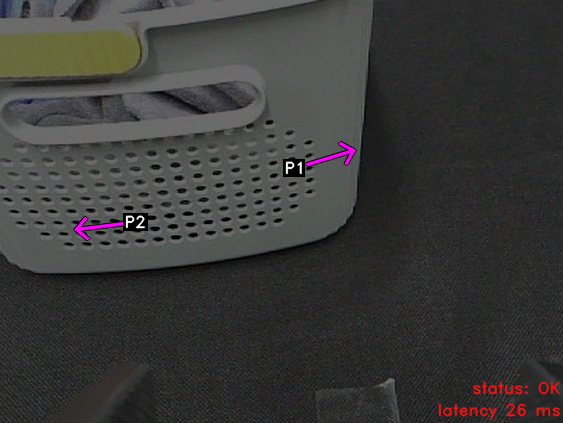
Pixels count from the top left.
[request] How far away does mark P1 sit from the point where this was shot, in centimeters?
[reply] 39.8
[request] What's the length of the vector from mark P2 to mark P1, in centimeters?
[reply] 16.3
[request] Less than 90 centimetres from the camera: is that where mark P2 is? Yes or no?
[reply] Yes
